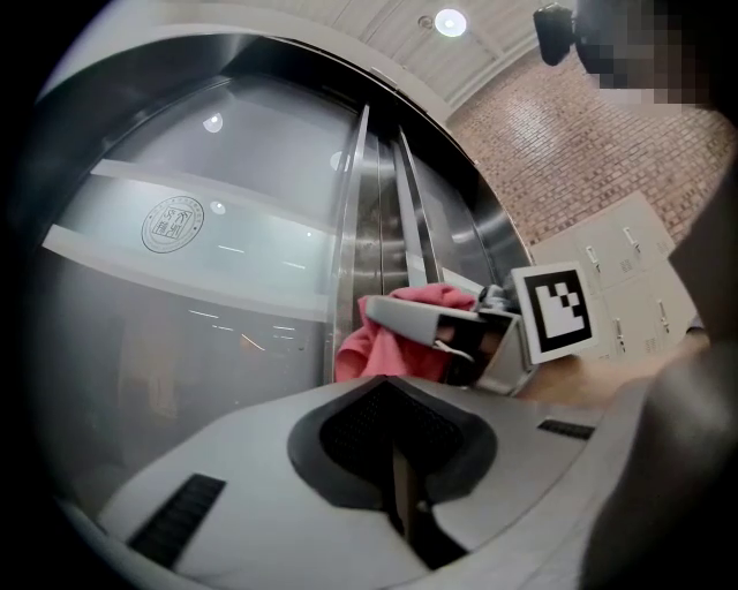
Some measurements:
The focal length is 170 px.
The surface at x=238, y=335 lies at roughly 8.6 inches from the camera.
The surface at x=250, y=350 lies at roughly 8.8 inches from the camera.
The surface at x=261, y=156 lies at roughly 13.2 inches from the camera.
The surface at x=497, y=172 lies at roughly 62.6 inches from the camera.
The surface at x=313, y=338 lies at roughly 11.1 inches from the camera.
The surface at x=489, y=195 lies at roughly 42.6 inches from the camera.
